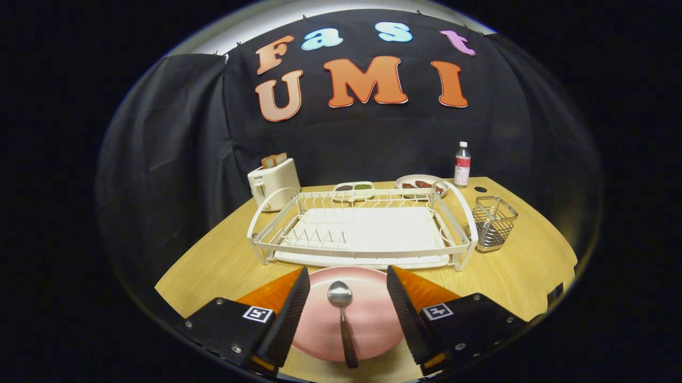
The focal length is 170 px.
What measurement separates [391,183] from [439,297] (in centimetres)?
61.8

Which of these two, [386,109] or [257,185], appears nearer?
[257,185]

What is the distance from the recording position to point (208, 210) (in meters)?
0.74

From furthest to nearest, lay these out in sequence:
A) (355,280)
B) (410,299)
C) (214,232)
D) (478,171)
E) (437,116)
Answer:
(478,171) > (437,116) > (214,232) > (355,280) > (410,299)

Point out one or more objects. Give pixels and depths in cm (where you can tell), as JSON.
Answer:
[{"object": "pink plate", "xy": [367, 319], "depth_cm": 17.8}, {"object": "small two-part dish", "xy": [354, 190]}, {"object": "white dish rack", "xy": [358, 234], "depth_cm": 37.9}, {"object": "metal spoon", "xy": [342, 314], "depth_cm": 18.9}, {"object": "white toaster", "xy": [273, 182], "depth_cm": 51.2}, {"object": "wire basket", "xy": [493, 222]}]

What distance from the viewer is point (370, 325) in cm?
16.7

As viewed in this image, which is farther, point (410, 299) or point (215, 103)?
point (215, 103)

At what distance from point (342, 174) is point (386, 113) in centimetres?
37.7

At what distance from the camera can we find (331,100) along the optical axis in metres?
0.64

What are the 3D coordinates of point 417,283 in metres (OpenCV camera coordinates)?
(0.054, 0.072, 0.107)

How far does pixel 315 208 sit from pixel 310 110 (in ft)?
1.69

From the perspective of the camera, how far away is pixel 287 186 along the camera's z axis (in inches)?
23.13

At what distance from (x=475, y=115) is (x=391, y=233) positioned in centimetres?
73.1

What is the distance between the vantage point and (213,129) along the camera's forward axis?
0.67 m

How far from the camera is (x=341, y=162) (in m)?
0.78

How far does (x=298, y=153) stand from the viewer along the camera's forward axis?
2.596 feet

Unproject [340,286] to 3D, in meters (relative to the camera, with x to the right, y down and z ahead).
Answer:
(-0.008, 0.150, 0.228)

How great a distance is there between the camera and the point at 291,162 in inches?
24.19
